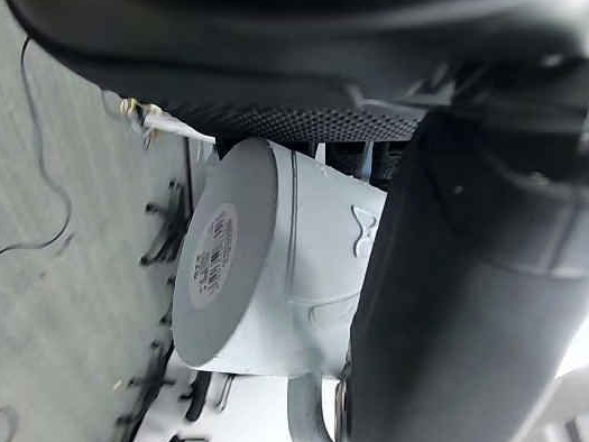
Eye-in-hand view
**What's the z-distance of the spot at pixel <215, 228> from the camera?
1: 0.102 metres 2: 0.054 metres**
1

**The spot at pixel <300, 196> further away than the spot at pixel <586, 206>?
1: No 2: Yes**
2

**Estimate how far from the lens the spot at pixel <264, 217> is.
1: 0.045 metres 2: 0.082 metres**
2

**Can you tell how far the spot at pixel <283, 270> is from the camera?
1: 0.079 metres 2: 0.040 metres 3: 0.010 metres 4: 0.020 metres**
1

**From this vantage point, how far off is the spot at pixel <477, 73>?
1: 0.182 metres 2: 0.093 metres 3: 0.047 metres 4: 0.357 metres**
3

**What distance separates the spot at pixel <520, 311> from the camera?
1: 0.150 metres 2: 0.043 metres 3: 0.080 metres 4: 0.280 metres**
2

